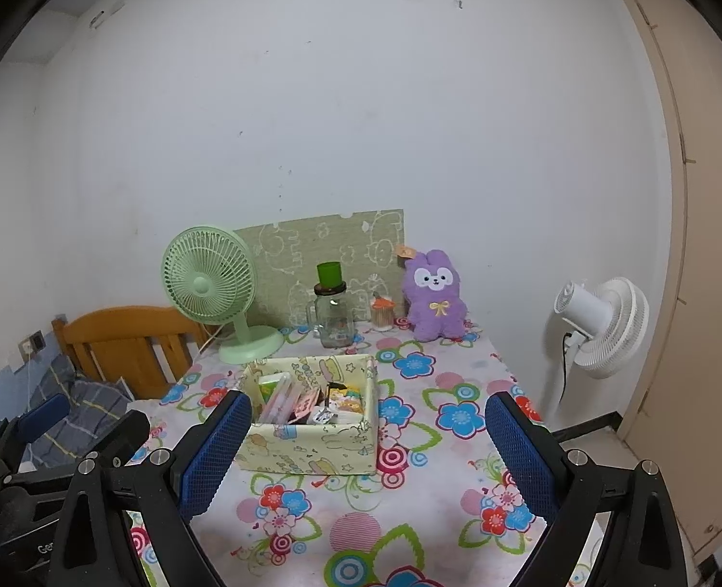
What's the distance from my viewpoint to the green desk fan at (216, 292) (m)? It's 0.53 m away.
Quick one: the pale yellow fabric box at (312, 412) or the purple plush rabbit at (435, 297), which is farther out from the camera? The purple plush rabbit, I'd say.
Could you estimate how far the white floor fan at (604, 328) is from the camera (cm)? About 57 cm.
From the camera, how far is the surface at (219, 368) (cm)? It's about 61 cm away.
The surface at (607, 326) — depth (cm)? The surface at (607, 326) sits about 56 cm away.
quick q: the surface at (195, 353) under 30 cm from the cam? No
